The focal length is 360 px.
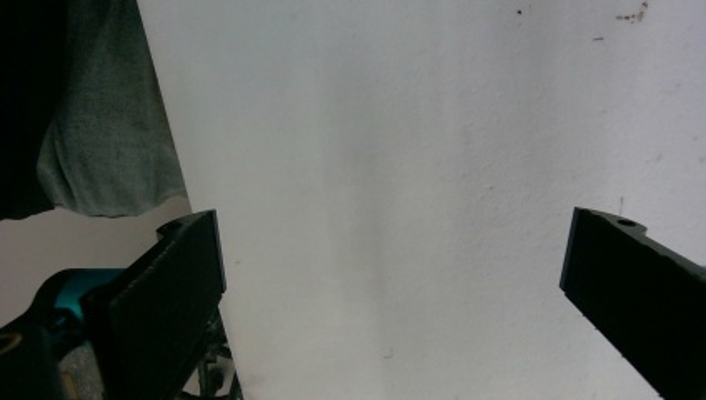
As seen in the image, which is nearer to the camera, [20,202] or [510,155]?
[510,155]

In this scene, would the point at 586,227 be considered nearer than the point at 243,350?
Yes

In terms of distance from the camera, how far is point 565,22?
176mm

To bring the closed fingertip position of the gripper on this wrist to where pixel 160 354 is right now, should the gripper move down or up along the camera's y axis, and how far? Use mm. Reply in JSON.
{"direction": "down", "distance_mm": 23}

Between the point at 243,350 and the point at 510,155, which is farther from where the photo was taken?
the point at 243,350

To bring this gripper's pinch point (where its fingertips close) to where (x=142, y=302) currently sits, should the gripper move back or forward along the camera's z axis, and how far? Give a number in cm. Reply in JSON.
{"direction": "back", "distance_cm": 4.8}

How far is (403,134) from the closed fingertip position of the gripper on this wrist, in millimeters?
94

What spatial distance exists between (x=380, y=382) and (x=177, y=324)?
19.6cm

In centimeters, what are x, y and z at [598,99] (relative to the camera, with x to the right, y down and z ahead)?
(12.6, -5.1, 18.4)

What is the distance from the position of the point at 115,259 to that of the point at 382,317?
3.747ft

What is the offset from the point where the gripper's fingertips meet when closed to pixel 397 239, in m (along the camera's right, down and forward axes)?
(0.017, 0.016, 0.098)

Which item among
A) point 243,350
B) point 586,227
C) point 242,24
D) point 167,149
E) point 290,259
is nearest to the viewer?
point 586,227

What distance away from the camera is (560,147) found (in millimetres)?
191

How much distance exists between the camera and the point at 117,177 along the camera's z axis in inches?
12.50

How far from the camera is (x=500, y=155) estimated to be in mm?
194

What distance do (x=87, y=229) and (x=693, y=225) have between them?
51.68 inches

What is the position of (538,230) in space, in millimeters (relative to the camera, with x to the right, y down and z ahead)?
(105, 18, 204)

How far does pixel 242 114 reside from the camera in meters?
0.196

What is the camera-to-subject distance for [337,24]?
18.1 cm

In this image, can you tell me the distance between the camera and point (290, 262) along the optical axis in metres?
0.218

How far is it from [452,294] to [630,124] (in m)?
0.132

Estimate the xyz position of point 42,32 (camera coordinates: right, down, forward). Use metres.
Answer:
(-0.214, -0.115, 0.249)

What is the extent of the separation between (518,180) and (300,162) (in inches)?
4.73

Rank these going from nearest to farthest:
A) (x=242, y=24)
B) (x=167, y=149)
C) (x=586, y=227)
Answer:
(x=586, y=227) → (x=242, y=24) → (x=167, y=149)

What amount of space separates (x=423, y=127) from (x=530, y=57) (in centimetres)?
6.2

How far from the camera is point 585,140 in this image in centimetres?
19.0

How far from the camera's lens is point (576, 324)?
21.9cm
